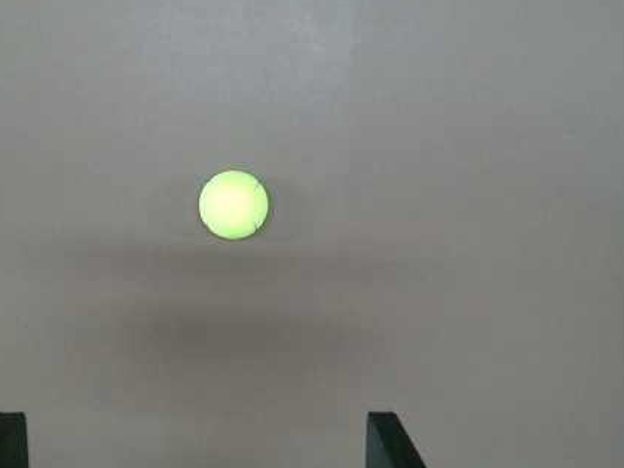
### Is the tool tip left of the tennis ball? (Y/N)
Y

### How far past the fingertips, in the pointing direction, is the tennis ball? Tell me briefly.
37.7 centimeters.

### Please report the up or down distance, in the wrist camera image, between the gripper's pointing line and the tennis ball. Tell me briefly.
Target offset 2.9 centimeters up.

